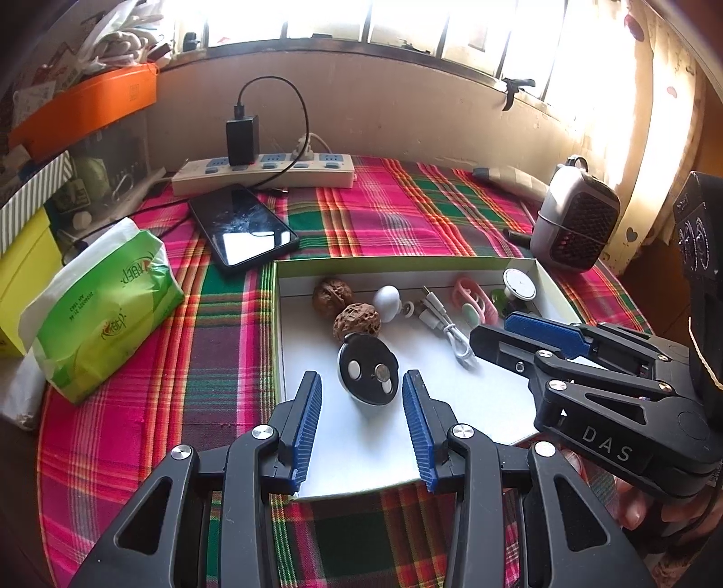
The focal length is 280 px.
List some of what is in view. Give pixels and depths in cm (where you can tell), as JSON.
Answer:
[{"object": "phone", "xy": [244, 231], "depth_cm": 23.9}, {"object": "green tissue pack", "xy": [104, 312]}, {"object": "black round disc", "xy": [368, 373], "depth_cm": 14.8}]

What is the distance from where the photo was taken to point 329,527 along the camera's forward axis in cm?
10.9

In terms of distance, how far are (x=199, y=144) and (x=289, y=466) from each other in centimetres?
52.3

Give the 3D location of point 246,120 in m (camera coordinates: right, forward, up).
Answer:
(-0.142, 0.267, 0.231)

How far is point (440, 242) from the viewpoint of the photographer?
28.3 cm

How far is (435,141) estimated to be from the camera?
462mm

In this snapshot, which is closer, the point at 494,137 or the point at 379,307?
the point at 379,307

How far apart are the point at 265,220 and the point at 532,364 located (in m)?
0.252

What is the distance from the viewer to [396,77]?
0.359 metres

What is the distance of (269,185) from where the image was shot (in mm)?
318

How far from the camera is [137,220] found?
0.257 meters

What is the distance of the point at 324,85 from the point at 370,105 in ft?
0.294

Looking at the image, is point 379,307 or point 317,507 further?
point 379,307

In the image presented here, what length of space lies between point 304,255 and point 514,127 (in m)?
0.551

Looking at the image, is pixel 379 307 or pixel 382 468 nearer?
pixel 382 468

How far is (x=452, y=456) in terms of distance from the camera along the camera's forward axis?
2.78 inches

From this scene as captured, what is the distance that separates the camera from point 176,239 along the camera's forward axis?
235 mm

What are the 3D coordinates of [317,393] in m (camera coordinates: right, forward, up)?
(-0.018, 0.109, -0.035)
